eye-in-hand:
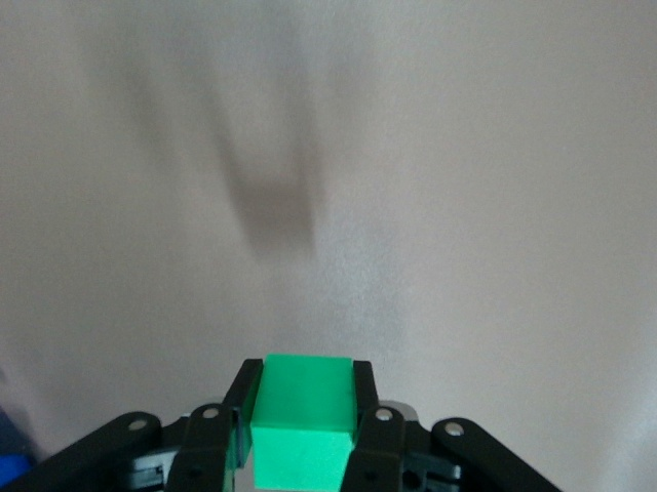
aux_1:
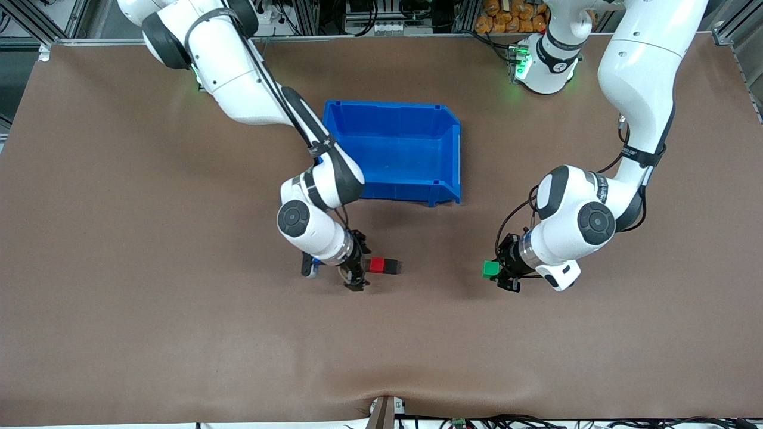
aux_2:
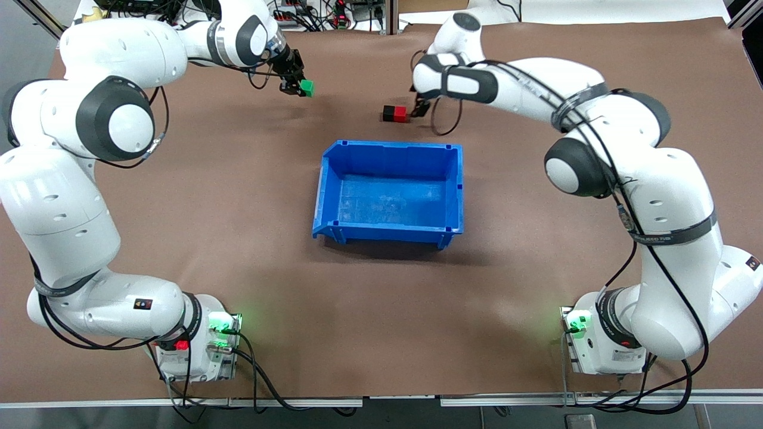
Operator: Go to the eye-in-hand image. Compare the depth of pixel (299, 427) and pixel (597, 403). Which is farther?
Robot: pixel (597, 403)
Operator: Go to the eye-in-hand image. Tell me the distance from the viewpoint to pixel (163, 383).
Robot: 25.0 centimeters
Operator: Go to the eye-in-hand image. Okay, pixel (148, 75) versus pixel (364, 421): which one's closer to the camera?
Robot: pixel (364, 421)
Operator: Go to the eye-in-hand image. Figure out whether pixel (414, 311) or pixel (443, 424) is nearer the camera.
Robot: pixel (443, 424)
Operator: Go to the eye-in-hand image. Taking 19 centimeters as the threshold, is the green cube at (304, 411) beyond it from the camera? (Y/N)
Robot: N
